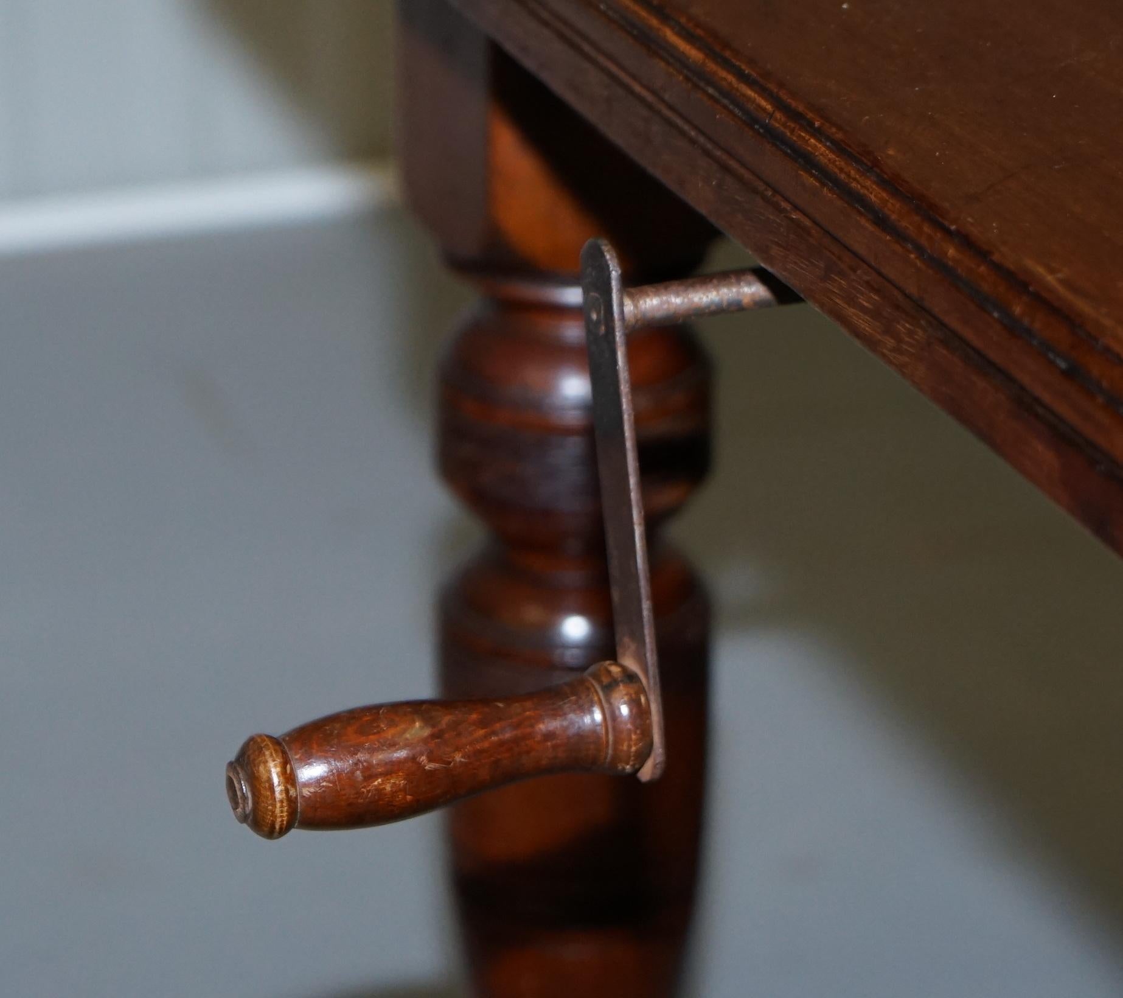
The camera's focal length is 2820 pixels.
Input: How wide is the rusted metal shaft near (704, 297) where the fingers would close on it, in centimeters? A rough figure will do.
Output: 1 cm
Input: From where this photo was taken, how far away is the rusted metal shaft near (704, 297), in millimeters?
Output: 721 mm
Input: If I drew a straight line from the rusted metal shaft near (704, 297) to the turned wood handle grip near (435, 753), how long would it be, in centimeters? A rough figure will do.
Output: 14 cm
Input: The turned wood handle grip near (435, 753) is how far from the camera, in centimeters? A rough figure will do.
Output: 69 cm
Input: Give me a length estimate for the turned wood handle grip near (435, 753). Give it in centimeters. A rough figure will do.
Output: 10 cm
